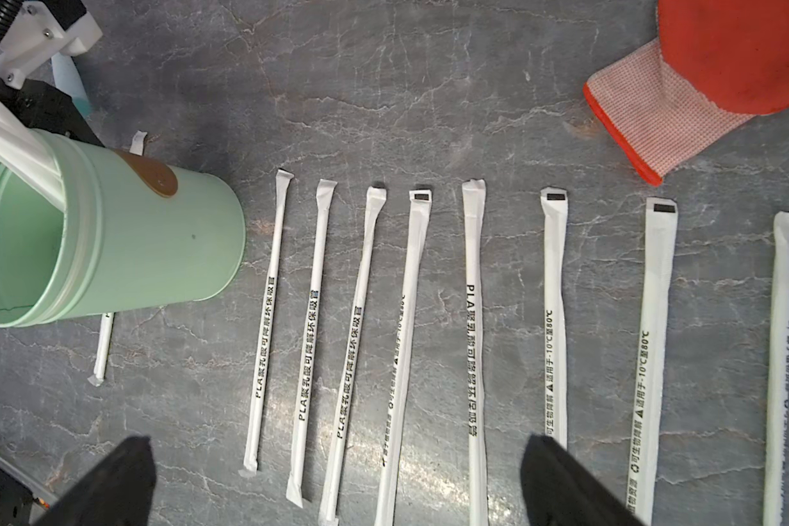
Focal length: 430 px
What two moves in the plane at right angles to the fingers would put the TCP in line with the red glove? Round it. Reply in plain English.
To face the red glove head-on, the hand should translate 9 inches to the right and 3 inches up.
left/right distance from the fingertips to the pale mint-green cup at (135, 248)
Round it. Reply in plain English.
I need to move sideways to line up with the pale mint-green cup, and the move is 5 inches to the left.
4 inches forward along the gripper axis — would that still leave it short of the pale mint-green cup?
Yep
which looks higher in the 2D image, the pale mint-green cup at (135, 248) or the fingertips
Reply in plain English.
In the 2D image, the pale mint-green cup at (135, 248) appears higher than the fingertips.
